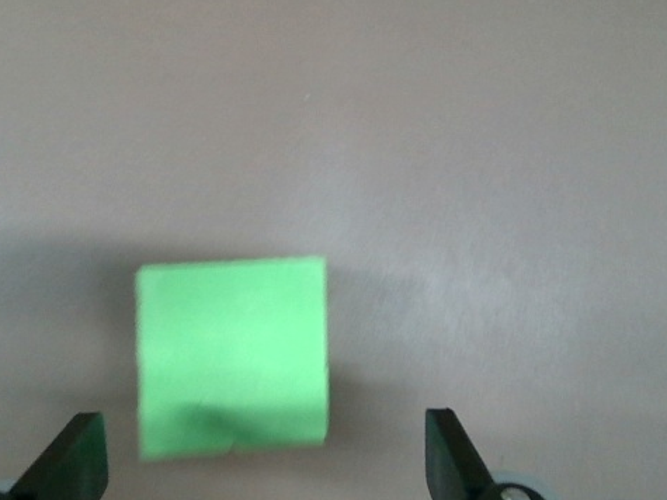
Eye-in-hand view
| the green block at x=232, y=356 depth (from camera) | 6.7 inches |
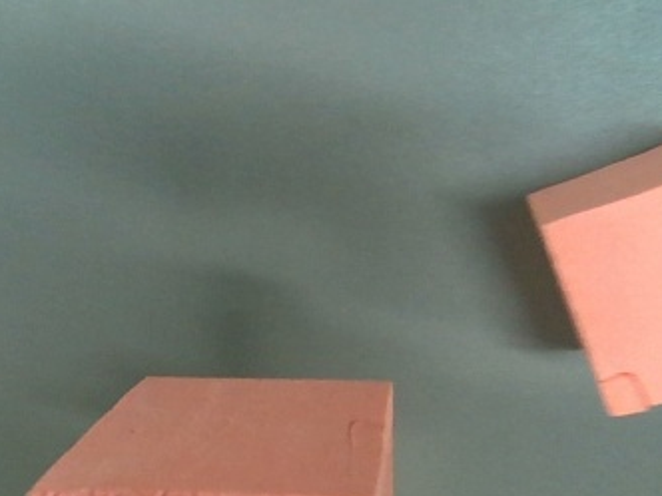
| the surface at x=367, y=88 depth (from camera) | 10.5 inches |
